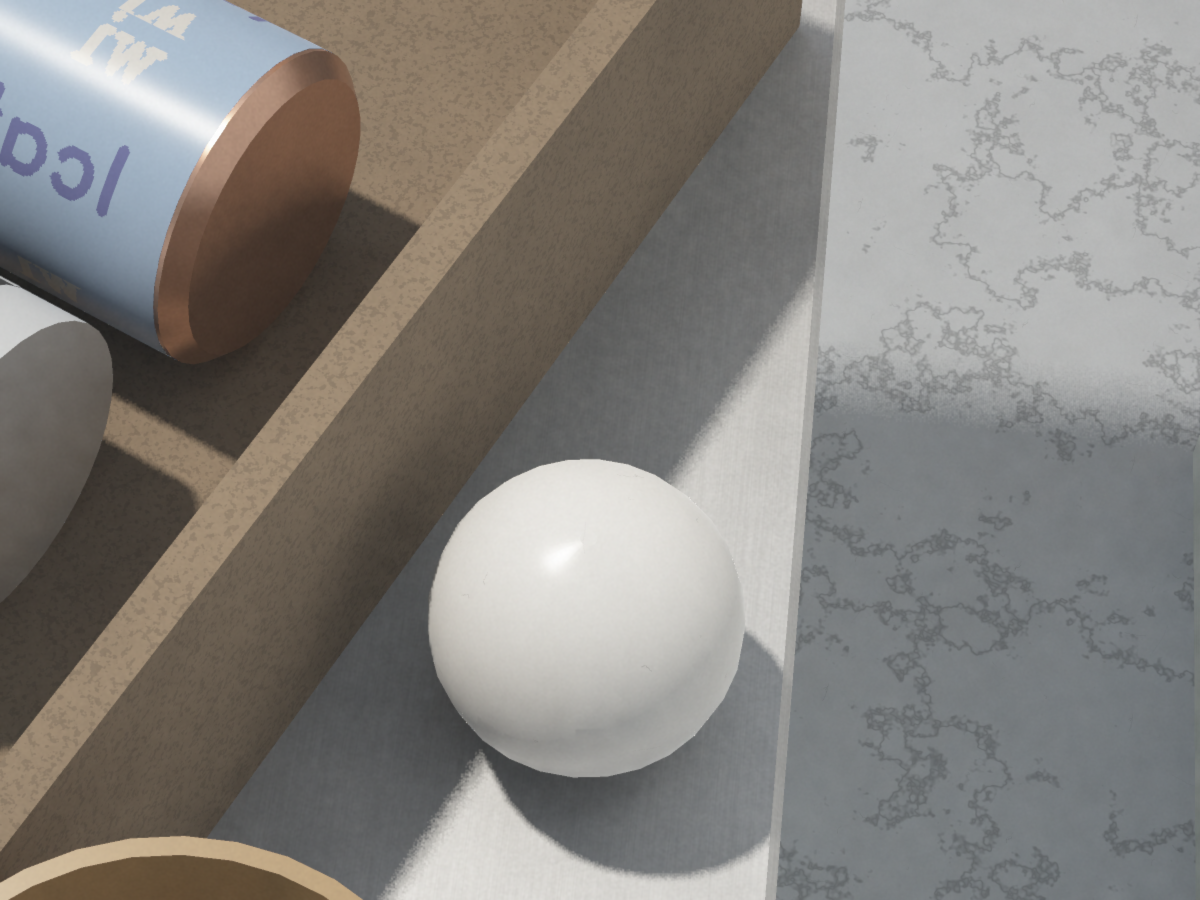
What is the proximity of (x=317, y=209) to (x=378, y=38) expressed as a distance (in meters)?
0.066

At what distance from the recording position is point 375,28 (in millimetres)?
616

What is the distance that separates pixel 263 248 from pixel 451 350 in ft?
0.178

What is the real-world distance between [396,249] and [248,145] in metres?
0.069

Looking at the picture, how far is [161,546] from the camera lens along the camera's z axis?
1.795ft

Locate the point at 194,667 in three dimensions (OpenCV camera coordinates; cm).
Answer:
(-6.7, 3.6, 47.3)

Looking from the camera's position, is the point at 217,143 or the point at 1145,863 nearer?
the point at 217,143

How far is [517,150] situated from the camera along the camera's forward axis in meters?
0.508

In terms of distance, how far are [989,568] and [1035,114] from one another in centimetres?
31.2

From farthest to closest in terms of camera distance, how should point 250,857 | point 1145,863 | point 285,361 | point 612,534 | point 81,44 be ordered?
1. point 1145,863
2. point 285,361
3. point 81,44
4. point 612,534
5. point 250,857

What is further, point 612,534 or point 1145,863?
point 1145,863

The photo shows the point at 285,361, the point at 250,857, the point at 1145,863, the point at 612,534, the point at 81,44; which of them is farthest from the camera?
the point at 1145,863

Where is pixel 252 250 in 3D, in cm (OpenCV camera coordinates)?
(-6.6, -3.8, 54.4)

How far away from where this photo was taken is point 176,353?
0.543 m

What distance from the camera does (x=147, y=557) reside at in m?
0.546

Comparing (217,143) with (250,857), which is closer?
(250,857)

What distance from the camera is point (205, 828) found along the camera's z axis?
0.516 meters

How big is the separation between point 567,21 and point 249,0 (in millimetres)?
69

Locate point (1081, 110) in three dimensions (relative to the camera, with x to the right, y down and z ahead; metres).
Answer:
(0.285, -0.201, 1.694)

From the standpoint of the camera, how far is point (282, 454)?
18.67 inches

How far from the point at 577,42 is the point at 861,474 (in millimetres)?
1050

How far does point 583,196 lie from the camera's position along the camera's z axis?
21.35 inches

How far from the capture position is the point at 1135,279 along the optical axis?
1630mm
